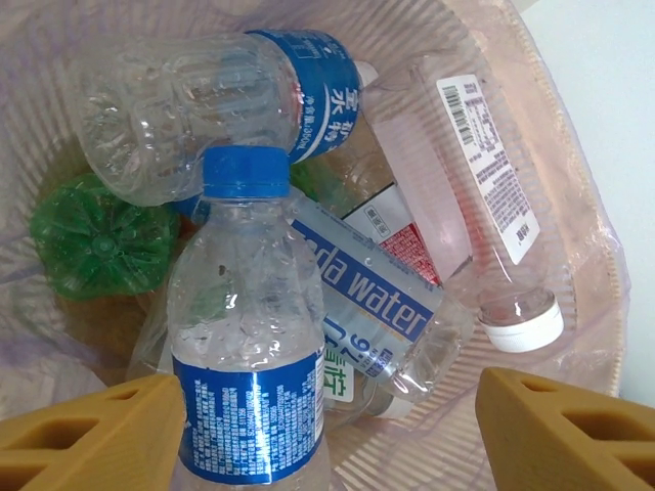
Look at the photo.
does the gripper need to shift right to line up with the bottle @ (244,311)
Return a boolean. false
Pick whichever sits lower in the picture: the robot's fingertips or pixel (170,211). the robot's fingertips
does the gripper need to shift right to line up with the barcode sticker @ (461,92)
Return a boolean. true
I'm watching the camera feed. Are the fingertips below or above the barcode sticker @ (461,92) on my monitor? below
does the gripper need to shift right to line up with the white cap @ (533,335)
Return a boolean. true
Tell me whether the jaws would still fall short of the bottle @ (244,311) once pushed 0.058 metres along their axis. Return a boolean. false
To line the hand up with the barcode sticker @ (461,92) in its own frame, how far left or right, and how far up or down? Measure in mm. 66 right / 53 up
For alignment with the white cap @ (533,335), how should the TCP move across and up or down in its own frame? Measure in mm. 102 right / 54 down
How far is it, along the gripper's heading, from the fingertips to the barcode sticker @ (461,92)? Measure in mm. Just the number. 138
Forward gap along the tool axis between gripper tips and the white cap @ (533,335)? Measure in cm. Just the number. 8.6
